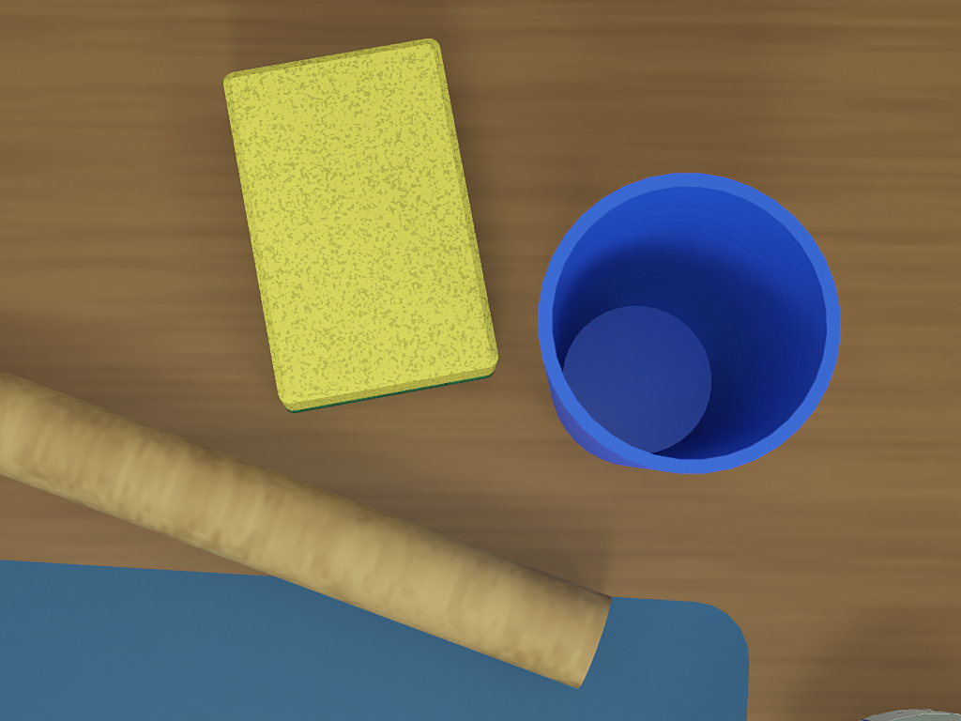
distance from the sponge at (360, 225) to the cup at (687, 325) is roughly 9 centimetres
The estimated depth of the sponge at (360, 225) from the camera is 54 centimetres.
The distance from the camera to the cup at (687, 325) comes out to 56 centimetres.
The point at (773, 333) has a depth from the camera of 50 centimetres.
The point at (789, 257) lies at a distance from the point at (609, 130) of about 12 centimetres.
